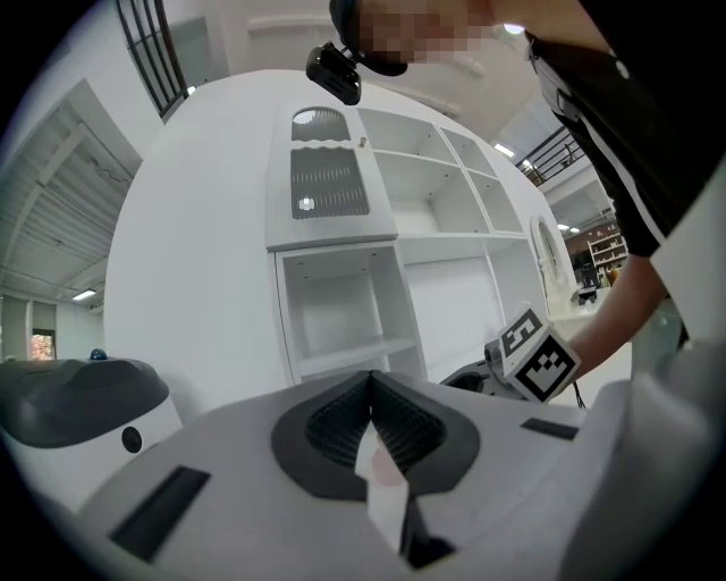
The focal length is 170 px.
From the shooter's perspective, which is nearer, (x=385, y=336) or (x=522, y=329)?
(x=522, y=329)

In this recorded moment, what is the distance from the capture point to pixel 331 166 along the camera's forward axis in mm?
399

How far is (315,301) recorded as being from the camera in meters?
0.584

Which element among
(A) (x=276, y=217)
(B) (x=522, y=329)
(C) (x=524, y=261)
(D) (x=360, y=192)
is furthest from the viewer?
(C) (x=524, y=261)

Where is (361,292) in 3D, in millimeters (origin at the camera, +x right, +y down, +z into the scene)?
(-15, 12, 629)

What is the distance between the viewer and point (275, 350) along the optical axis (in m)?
0.532

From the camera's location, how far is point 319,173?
38.6 cm

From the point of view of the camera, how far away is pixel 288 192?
13.98 inches

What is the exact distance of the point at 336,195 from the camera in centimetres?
38.3

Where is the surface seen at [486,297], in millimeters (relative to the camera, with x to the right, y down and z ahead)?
(635, 47, 798)

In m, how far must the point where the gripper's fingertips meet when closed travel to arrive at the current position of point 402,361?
0.391

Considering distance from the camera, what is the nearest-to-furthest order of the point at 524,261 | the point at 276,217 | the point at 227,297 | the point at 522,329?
the point at 522,329 → the point at 276,217 → the point at 227,297 → the point at 524,261

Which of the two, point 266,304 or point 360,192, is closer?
point 360,192

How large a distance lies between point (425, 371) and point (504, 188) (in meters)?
0.916

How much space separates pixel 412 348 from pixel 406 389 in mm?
335

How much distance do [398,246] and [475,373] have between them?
0.313 m

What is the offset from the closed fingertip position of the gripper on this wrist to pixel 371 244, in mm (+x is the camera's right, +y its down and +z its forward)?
(6, -158, 286)

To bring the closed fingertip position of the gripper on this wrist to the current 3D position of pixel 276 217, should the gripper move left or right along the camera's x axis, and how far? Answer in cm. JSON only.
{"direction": "left", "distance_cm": 20.3}

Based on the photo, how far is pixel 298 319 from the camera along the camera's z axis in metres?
0.446

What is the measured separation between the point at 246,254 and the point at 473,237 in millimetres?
804

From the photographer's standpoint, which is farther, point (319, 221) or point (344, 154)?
point (344, 154)

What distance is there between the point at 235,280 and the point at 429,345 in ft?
2.587

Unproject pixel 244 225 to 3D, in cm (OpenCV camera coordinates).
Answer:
(-47.9, -25.3, 57.8)

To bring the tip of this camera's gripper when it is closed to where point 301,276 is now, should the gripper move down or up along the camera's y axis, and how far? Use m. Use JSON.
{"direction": "up", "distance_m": 0.091}

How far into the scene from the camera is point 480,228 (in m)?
0.559

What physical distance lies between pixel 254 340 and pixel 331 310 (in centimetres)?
29.3

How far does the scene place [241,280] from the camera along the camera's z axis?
54.5 centimetres
